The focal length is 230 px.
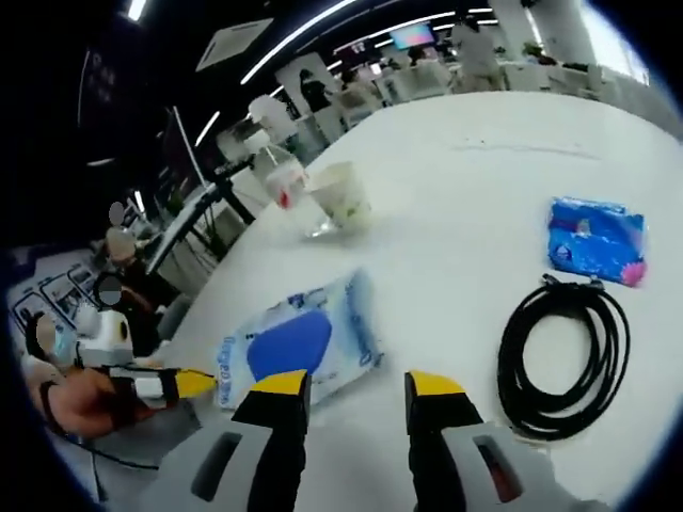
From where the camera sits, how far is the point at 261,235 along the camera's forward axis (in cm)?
45.9

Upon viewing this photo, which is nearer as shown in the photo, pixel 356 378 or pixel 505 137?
pixel 356 378

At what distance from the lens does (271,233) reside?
441mm

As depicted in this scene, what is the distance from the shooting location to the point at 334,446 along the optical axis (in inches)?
5.40

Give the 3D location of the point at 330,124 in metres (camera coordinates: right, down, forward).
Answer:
(-0.331, -2.137, 2.912)

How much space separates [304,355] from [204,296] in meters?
0.364

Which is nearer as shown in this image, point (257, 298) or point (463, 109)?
point (257, 298)

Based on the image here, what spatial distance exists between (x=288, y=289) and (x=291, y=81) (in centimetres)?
523.4

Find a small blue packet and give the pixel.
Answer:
[596, 239]

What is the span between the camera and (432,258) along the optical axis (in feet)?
0.711

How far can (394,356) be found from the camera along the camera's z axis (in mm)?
170

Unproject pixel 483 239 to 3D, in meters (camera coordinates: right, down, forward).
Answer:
(0.134, -0.027, 0.201)

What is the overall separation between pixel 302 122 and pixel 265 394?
13.599 ft

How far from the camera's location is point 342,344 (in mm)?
187

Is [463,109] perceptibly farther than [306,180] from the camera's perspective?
Yes

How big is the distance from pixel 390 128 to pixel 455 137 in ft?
0.876

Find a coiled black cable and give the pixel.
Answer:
(562, 357)

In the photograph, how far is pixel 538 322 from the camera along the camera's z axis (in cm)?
12.6

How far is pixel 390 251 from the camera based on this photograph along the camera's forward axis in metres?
0.251
